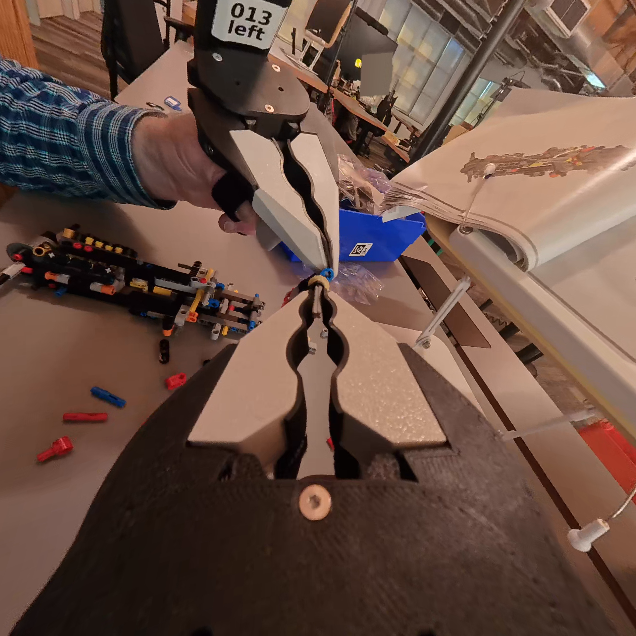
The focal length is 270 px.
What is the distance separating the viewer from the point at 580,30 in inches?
153.90

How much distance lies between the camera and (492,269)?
8.93 inches

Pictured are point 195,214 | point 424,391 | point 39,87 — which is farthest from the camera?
point 195,214

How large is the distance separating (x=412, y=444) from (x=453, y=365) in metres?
0.386

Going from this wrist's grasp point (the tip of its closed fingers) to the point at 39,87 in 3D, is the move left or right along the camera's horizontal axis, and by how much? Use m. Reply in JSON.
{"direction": "left", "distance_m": 0.242}

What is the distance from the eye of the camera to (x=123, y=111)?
21.6 cm

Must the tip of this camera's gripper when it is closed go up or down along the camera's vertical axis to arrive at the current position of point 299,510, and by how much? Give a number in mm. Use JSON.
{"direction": "down", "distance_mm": 50}

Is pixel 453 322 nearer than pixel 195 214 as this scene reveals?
No

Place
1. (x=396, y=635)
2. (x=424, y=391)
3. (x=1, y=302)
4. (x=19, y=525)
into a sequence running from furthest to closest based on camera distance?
(x=1, y=302) → (x=19, y=525) → (x=424, y=391) → (x=396, y=635)

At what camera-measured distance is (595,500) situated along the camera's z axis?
34.3 cm

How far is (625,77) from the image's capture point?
4.348m

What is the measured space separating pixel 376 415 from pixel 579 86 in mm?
7686

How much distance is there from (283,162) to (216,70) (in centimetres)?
6.2

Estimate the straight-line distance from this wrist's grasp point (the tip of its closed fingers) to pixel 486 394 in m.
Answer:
0.373

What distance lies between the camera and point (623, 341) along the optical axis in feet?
0.593

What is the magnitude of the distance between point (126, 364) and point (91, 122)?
0.199 m

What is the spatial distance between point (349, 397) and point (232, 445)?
0.107 ft

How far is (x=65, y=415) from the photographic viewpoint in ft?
0.577

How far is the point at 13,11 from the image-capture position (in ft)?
1.402

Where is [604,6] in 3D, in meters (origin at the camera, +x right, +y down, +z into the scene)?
(3.980, -4.335, 3.709)

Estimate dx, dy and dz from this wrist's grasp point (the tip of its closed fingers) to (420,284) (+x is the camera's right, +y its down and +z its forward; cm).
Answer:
(21.3, -5.4, 40.2)

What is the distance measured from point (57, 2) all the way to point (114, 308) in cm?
530.7

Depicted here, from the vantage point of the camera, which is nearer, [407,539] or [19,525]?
[407,539]

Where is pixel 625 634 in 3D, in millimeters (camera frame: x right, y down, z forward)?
(279, 287, 242)

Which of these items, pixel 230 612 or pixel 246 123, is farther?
pixel 246 123

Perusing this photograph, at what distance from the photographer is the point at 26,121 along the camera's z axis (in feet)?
0.736

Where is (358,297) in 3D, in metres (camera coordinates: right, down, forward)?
(0.063, -0.031, 0.411)
